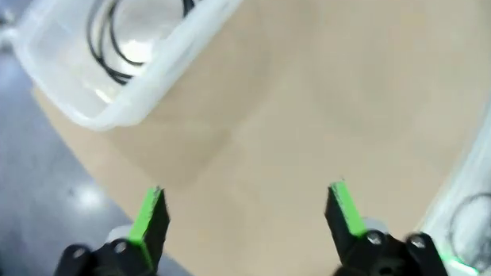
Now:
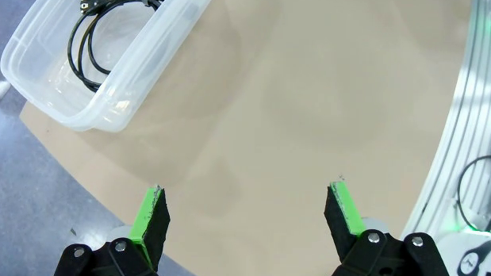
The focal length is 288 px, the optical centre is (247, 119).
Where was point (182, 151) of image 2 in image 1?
[195, 154]
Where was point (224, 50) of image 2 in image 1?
[253, 54]
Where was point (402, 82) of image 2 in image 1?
[424, 117]
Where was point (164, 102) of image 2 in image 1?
[183, 101]
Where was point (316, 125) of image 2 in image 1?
[333, 149]
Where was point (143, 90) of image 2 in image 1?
[163, 87]
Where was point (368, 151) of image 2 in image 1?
[378, 181]
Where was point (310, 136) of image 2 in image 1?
[325, 158]
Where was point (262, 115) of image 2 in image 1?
[282, 130]
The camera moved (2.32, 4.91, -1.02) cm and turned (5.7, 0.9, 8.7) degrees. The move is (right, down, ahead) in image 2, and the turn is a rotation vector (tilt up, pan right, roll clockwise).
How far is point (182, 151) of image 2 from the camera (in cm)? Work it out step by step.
Match in image 1: (195, 154)
Lens distortion: small
With the camera's turn undone = (195, 154) rotated by (-5.7, -0.9, -8.7) degrees = (198, 192)
Shift in y = 192 − 151 = 41 px
Pixels from centre = 192 − 119 = 73 px
Depth = (focal length × move down − pixels from centre × move ahead) ÷ shift = (288 × 4.91 − 73 × (-1.02)) ÷ 41 = (1414.08 − (-74.46)) ÷ 41 = 1488.54 ÷ 41 = 36.3 cm
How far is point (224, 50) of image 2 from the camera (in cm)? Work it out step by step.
Match in image 1: (253, 54)
Lens distortion: small
With the camera's turn undone = (253, 54) rotated by (-5.7, -0.9, -8.7) degrees = (241, 84)
Shift in y = 84 − 50 = 34 px
Pixels from centre = 84 − 119 = -35 px
Depth = (focal length × move down − pixels from centre × move ahead) ÷ shift = (288 × 4.91 − (-35) × (-1.02)) ÷ 34 = (1414.08 − 35.7) ÷ 34 = 1378.38 ÷ 34 = 40.5 cm
